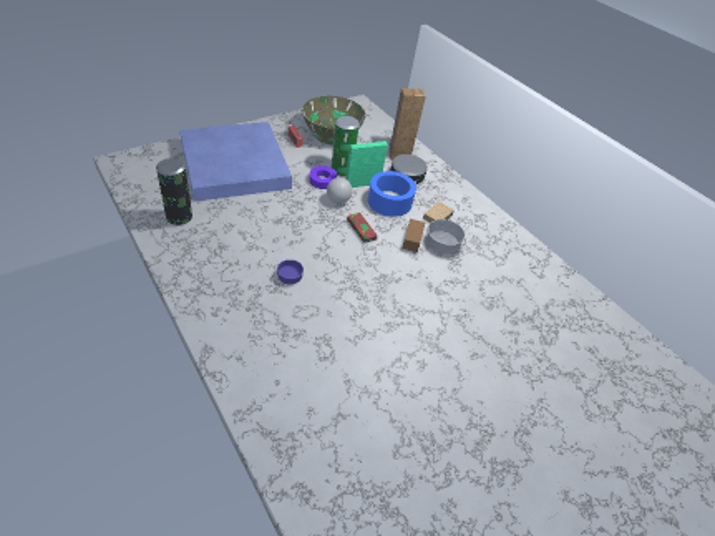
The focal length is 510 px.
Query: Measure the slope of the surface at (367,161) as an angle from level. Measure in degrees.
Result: about 90 deg
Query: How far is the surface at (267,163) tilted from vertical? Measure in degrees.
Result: about 90 deg
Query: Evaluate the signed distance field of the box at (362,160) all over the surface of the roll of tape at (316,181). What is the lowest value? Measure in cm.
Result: about 2.0 centimetres
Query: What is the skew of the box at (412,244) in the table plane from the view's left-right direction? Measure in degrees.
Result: about 76 deg
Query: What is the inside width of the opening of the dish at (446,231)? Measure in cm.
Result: about 7.5 centimetres
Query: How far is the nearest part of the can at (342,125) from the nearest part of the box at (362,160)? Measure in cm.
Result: about 2.7 centimetres
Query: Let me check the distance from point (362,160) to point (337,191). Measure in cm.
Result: about 10.0 centimetres
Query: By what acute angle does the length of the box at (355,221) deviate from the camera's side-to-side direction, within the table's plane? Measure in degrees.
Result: about 62 deg
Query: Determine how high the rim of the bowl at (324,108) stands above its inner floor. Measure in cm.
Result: about 6.6 centimetres
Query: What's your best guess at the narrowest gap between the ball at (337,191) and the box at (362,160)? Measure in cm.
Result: about 2.2 centimetres
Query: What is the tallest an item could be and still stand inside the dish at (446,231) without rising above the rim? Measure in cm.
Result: about 2.9 centimetres
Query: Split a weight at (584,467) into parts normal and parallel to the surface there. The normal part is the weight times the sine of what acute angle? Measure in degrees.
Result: about 90 deg
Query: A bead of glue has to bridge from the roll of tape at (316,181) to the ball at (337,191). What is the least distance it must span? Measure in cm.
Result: about 1.9 centimetres
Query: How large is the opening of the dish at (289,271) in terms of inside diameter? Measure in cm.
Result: about 4.7 centimetres
